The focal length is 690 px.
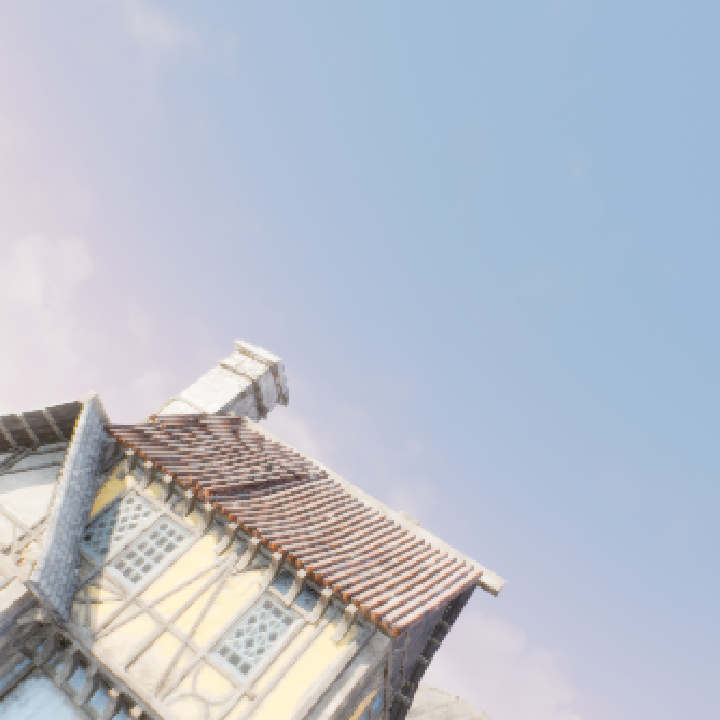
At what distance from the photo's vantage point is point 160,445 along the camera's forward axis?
1309 centimetres

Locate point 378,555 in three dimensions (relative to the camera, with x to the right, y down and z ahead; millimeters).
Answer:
(320, 3700, 12422)

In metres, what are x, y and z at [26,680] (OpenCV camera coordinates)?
(-5.27, 5.10, 10.30)

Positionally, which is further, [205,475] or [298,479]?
[298,479]

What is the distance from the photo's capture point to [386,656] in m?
10.4

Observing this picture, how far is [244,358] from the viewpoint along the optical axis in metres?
17.5

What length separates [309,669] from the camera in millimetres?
9833

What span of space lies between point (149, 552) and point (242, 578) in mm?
1697

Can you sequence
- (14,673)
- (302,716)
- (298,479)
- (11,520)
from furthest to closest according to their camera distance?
(298,479)
(11,520)
(14,673)
(302,716)

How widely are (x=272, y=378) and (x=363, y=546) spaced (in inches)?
236

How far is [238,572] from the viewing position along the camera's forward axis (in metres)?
11.0

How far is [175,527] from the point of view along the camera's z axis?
11701 mm

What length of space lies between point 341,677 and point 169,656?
2.65 meters

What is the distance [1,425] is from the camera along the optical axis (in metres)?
12.4

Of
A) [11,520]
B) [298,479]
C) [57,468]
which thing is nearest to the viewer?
[11,520]

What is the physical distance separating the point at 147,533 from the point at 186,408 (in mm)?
4951

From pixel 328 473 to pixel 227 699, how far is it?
6132 millimetres

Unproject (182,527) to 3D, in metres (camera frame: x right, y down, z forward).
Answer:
(-3.11, 2.99, 11.70)

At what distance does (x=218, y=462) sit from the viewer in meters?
13.5

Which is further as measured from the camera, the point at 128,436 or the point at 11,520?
the point at 128,436

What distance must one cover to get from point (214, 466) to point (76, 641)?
4.09 m

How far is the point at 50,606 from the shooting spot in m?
10.1

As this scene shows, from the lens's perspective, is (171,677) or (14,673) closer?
(171,677)
